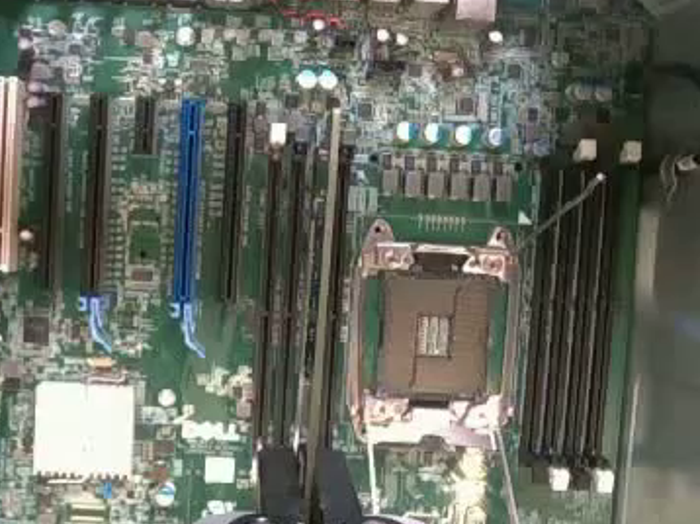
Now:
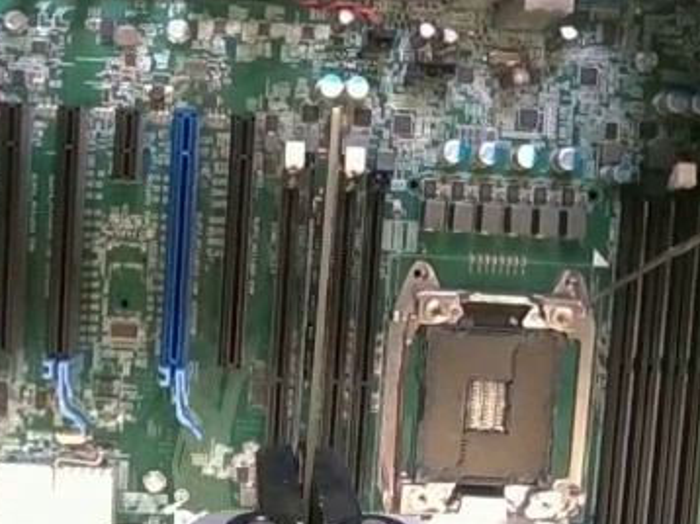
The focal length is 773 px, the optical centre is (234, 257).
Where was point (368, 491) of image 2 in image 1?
[338, 406]
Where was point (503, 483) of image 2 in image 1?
[447, 398]
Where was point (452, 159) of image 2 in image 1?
[405, 137]
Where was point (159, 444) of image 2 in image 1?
[170, 367]
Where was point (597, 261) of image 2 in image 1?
[522, 219]
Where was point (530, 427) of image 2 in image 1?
[469, 353]
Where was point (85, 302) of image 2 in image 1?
[111, 252]
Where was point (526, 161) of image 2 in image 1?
[464, 139]
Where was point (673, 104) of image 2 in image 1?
[580, 93]
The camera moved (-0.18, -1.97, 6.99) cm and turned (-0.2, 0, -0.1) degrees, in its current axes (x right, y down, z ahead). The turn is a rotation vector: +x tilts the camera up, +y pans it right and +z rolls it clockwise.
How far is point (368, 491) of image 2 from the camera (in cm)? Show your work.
Match in image 1: (338, 406)
Lens distortion: small
Without the rotation = (338, 406) rotated by (0.2, 0, 0.1) degrees = (338, 403)
Disparity in y = 403 - 491 = -88 px
Pixels from centre = 403 - 257 = 146 px
Depth = (focal length * move down - pixels from centre * move ahead) / disparity = (773 * (-1.97) - 146 * 6.99) / (-88) = (-1522.81 - 1020.54) / (-88) = -2543.35 / (-88) = 28.9 cm
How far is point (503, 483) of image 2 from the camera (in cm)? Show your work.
Match in image 1: (447, 398)
Lens distortion: small
Without the rotation = (447, 398) rotated by (0.2, 0, 0.1) degrees = (447, 396)
Disparity in y = 396 - 483 = -87 px
Pixels from centre = 396 - 257 = 139 px
Depth = (focal length * move down - pixels from centre * move ahead) / disparity = (773 * (-1.97) - 139 * 6.99) / (-87) = (-1522.81 - 971.61) / (-87) = -2494.42 / (-87) = 28.7 cm
